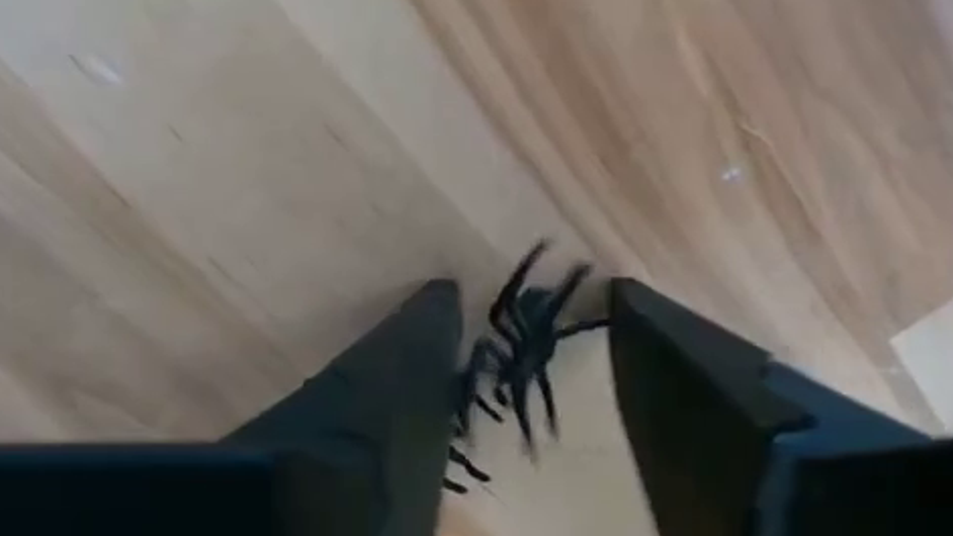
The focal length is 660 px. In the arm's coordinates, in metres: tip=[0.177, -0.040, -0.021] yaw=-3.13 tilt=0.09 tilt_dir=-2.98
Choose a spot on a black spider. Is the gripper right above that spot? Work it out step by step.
Black spider: at (516, 359)
Where the gripper would land: (542, 304)
Gap right in the picture ~ -0.005 m
Gap up in the picture ~ -0.008 m
Picture right, in the arm's axes = (cos(yaw), sin(yaw)) = (cos(-3.13), sin(-3.13)) = (-1.000, -0.012)
Picture up, in the arm's axes = (-sin(yaw), cos(yaw)) = (0.012, -1.000)
Move = gap right * picture right + gap up * picture up = -0.005 * (-1.000, -0.012) + (-0.008) * (0.012, -1.000) = (0.005, 0.008) m
New position = tip + move = (0.177, -0.040) + (0.005, 0.008) = (0.182, -0.032) m
Length of the move = sqrt(0.005**2 + 0.008**2) = 0.009 m
Lined up (within 0.02 m)? 0.009 < 0.02, so yes
